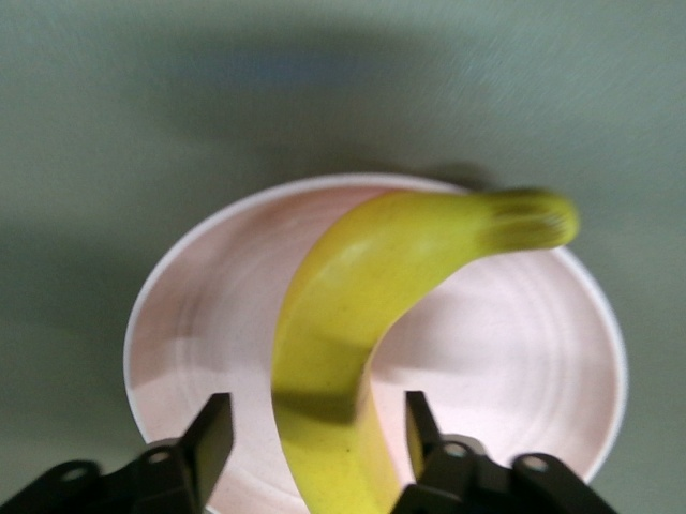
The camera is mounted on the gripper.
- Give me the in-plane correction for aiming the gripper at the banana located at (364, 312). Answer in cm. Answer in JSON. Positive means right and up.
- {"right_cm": 1.6, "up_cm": 4.8}
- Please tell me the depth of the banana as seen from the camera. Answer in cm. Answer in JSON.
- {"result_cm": 12.5}
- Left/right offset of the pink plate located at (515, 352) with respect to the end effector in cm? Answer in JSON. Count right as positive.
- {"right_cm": 7.8}
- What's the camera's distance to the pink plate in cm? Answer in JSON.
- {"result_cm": 16.3}
